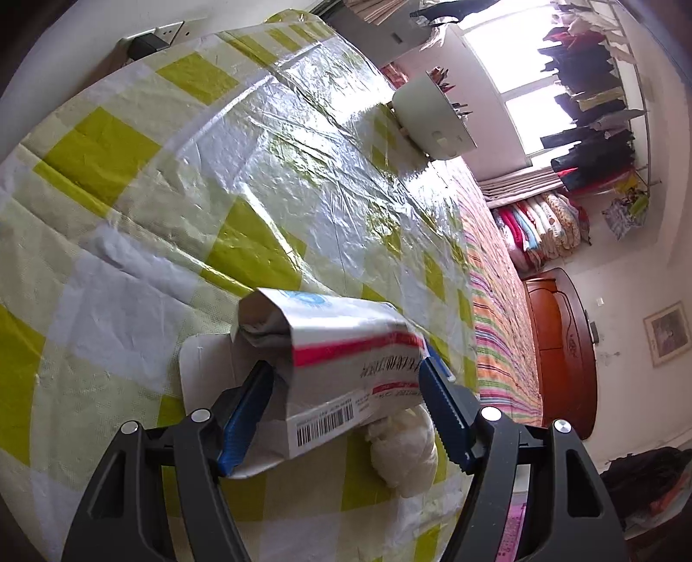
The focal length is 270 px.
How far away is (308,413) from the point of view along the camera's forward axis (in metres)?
0.098

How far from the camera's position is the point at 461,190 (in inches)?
30.19

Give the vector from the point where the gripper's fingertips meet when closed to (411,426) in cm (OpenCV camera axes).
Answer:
(4.2, 5.0, 2.0)

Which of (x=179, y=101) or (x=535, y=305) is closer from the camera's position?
(x=179, y=101)

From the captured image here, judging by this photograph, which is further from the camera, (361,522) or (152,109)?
(361,522)

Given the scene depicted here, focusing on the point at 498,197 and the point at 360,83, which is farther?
the point at 498,197

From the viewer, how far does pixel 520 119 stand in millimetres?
1795

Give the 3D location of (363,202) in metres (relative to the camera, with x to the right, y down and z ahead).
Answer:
(0.016, -0.086, 0.241)

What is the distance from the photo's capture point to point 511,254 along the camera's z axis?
222.9 cm

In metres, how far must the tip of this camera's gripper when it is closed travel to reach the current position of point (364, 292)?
0.081

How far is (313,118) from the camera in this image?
22.3 centimetres

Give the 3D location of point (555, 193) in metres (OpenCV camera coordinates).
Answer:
(2.265, -1.085, 2.056)

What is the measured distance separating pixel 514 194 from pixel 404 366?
2.973 meters

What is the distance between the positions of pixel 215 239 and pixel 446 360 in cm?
26.9

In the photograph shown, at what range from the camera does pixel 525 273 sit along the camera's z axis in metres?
2.350

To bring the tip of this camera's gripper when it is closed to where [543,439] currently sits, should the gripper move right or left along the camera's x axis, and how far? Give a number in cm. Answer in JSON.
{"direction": "right", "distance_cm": 6.6}

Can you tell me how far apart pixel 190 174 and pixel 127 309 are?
78mm

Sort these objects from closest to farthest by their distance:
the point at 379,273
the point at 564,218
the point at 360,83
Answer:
the point at 379,273 < the point at 360,83 < the point at 564,218

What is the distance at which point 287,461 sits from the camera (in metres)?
0.114

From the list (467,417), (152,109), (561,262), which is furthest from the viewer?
(561,262)

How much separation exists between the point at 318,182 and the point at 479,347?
428mm

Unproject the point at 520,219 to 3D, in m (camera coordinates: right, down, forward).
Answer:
(1.803, -0.764, 2.244)

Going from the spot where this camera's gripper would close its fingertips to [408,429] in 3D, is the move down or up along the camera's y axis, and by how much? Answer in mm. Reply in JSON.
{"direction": "down", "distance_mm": 51}

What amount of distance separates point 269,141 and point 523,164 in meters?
3.132

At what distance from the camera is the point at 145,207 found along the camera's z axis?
92 mm

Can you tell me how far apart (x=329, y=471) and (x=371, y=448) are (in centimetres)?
3.2

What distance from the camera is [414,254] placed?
297 millimetres
